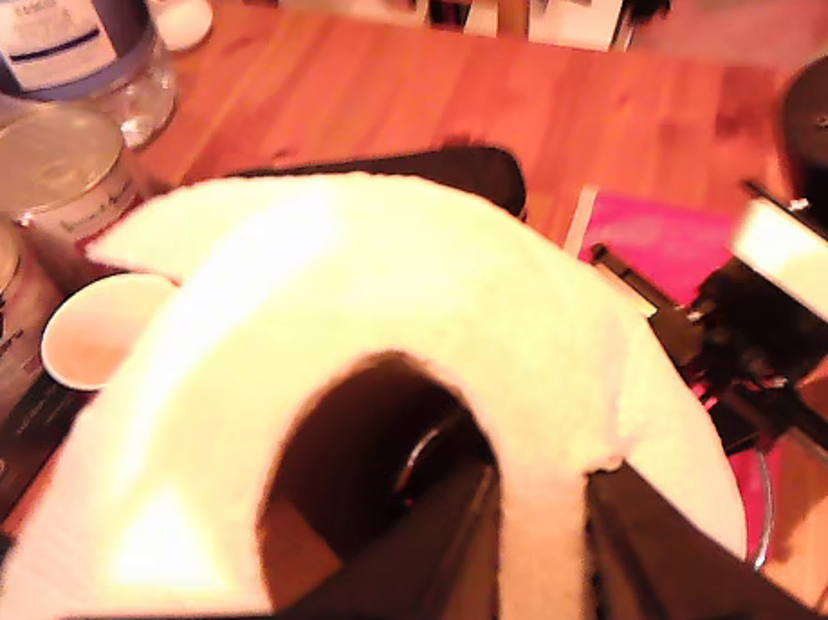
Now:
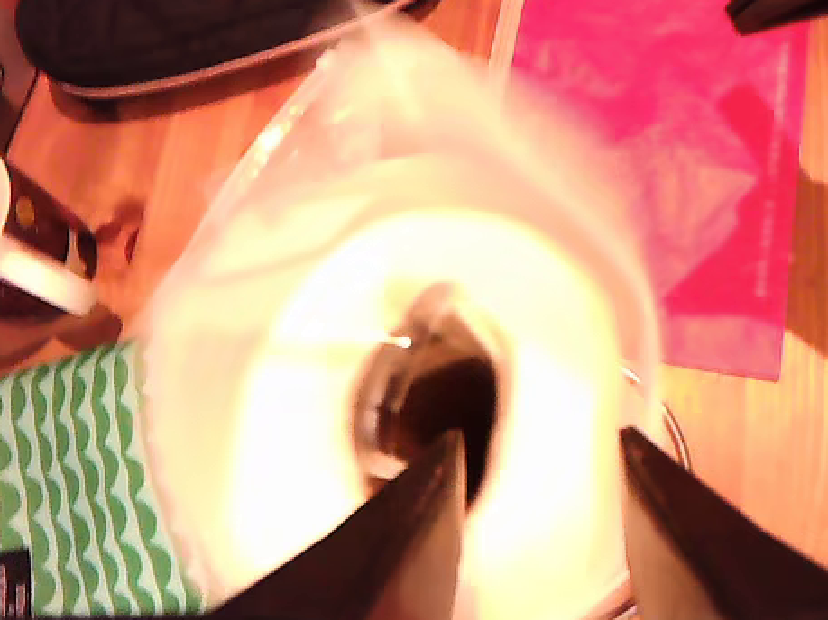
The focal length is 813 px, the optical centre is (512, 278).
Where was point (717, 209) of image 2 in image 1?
hidden
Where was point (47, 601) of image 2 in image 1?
out of view
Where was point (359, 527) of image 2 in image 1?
on the gripper
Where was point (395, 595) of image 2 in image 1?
on the gripper
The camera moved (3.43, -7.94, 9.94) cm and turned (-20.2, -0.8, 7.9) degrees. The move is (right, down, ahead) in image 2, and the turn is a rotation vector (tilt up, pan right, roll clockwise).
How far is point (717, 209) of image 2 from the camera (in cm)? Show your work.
In image 1: hidden, so can't triangulate
Depth by eye ≈ 41.5 cm
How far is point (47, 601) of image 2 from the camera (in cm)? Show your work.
In image 1: out of view, so can't triangulate
Depth by eye ≈ 37.3 cm
